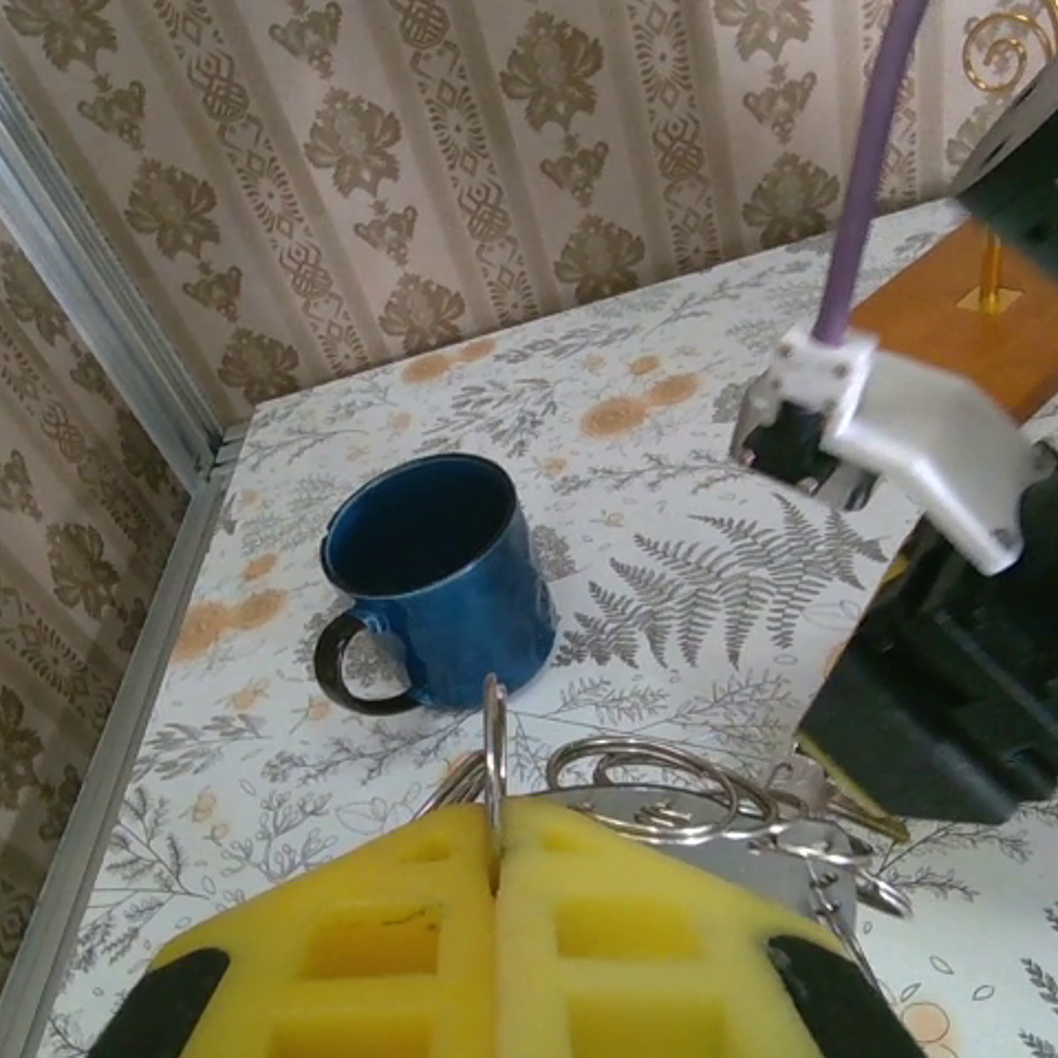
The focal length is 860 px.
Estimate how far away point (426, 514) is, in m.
0.408
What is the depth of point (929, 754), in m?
0.225
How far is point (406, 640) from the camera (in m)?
0.359
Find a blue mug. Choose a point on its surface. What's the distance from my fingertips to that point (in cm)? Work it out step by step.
Where the fingertips would meet: at (497, 844), depth ≈ 9.4 cm
Blue mug: at (426, 549), depth ≈ 41.3 cm
Ahead = object depth − fingertip depth = 41.3 − 9.4 = 31.9 cm
Right of the fingertips ≈ -2.8 cm
Down from the fingertips ≈ -2.5 cm
Distance = √(ahead² + right² + down²) = √(31.9² + (-2.8)² + (-2.5)²) = 32.1 cm
